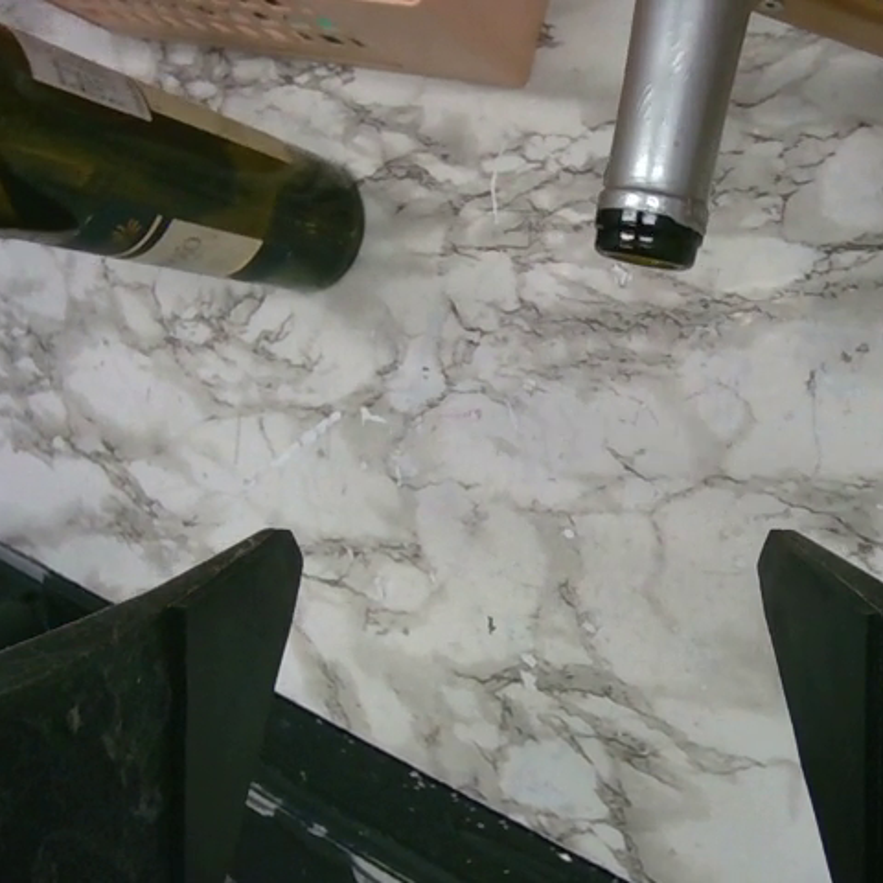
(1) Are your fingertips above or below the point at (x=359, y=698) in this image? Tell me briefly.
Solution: In the image, the fingertips are above the point at (x=359, y=698).
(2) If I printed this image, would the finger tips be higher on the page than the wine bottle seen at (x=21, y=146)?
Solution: No.
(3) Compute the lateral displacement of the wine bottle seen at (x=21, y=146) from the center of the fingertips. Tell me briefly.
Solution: Close to 18.0cm left.
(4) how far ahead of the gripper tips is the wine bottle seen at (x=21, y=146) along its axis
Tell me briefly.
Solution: Roughly 17.3cm.
